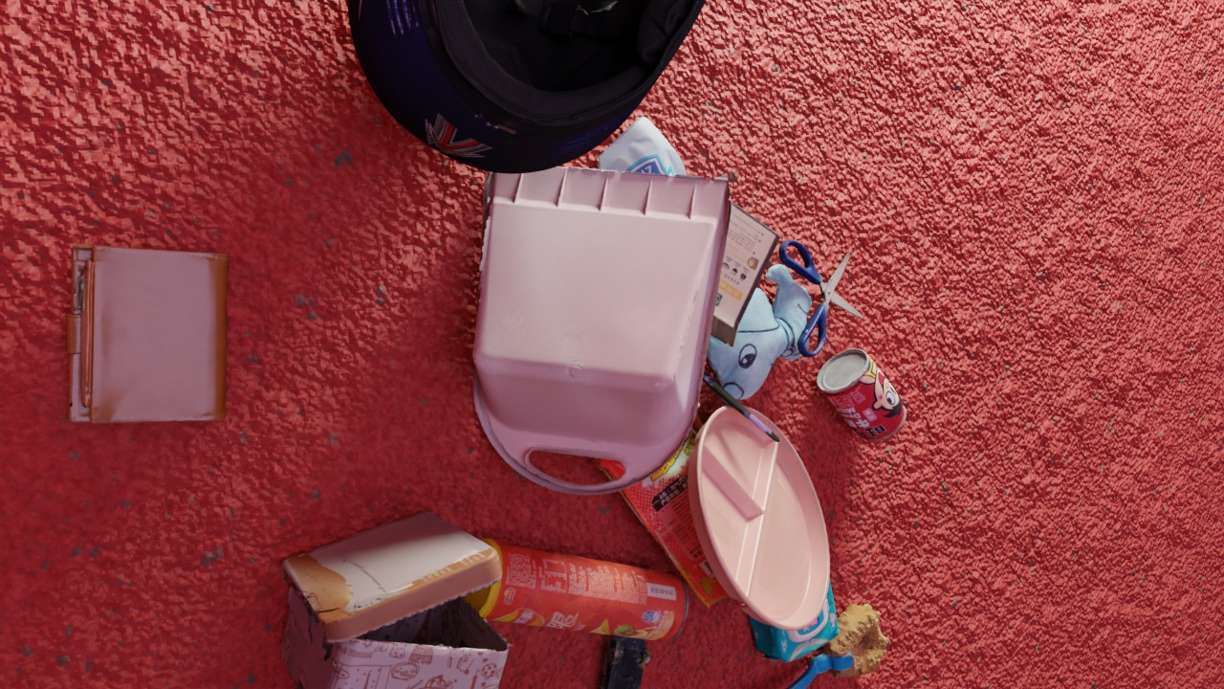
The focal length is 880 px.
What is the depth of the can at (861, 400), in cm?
100.2
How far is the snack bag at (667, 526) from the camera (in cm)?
89.3
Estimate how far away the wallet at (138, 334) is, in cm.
65.7
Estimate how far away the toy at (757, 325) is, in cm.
93.4
